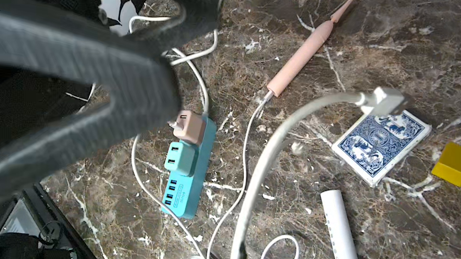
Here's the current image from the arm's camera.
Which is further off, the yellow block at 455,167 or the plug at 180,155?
plug

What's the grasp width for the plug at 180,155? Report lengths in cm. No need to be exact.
4

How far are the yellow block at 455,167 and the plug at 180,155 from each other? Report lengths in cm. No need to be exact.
32

